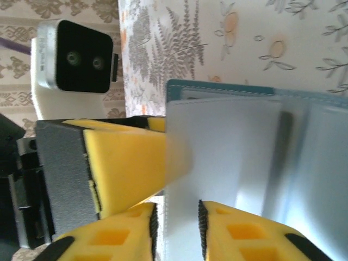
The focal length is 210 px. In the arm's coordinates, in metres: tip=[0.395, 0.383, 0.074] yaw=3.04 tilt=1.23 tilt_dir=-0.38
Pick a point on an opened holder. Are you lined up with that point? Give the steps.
Opened holder: pixel (245, 141)
Where the gripper would land if lowered vertically: (236, 198)
Offset right in the picture ≈ 0.002 m
Offset up in the picture ≈ 0.029 m
Picture right, in the arm's axes = (cos(yaw), sin(yaw)) = (cos(3.04), sin(3.04)) = (-0.995, 0.101)
Picture up, in the arm's axes = (-sin(yaw), cos(yaw)) = (-0.101, -0.995)
Move = offset right × picture right + offset up × picture up = 0.002 × (-0.995, 0.101) + 0.029 × (-0.101, -0.995) = (-0.005, -0.029) m
New position = tip + move = (0.395, 0.383) + (-0.005, -0.029) = (0.390, 0.354) m
Distance to move = √((-0.005)² + (-0.029)²) = 0.029 m
Lined up (within 0.02 m)? 0.029 ≥ 0.02, so no
